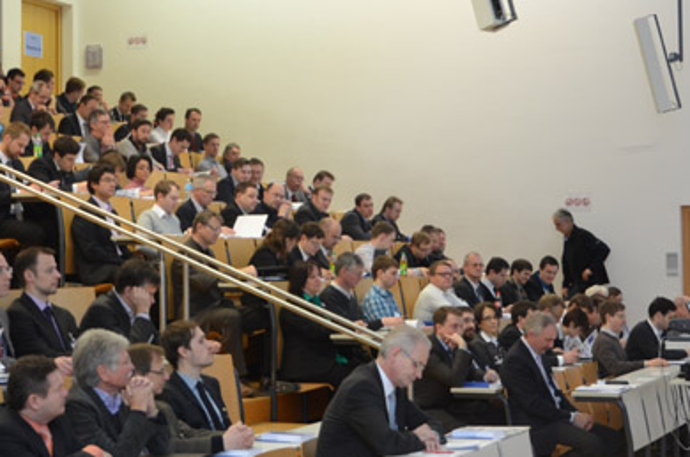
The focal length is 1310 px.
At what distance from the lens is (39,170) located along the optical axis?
9.05m

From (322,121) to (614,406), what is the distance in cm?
618

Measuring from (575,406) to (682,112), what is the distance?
5209 mm

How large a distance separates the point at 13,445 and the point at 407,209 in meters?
10.1

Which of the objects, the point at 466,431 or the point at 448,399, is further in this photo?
the point at 448,399

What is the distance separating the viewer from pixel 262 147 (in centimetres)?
1488

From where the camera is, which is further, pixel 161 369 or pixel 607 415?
pixel 607 415

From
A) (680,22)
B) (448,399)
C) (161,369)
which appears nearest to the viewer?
(161,369)

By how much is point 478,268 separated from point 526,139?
2.50 meters

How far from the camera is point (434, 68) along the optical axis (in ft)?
46.8

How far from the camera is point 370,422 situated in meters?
5.49

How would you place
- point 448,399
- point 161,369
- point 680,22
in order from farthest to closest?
point 680,22, point 448,399, point 161,369

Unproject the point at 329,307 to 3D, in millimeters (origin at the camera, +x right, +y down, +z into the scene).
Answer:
(-106, 541, 9037)

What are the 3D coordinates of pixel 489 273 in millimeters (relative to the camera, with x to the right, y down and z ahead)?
(1337, 416, 12243)

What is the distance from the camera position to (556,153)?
13873 millimetres

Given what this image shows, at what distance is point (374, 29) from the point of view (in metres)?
14.5

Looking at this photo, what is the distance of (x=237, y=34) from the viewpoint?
1494 centimetres

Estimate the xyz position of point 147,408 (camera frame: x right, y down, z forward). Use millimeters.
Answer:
(-788, 716, 5214)

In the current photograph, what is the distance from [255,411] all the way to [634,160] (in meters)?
6.65

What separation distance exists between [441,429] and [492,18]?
82.2 inches

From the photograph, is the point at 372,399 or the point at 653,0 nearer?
the point at 372,399

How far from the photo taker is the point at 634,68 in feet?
44.7

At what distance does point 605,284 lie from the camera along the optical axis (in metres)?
13.5
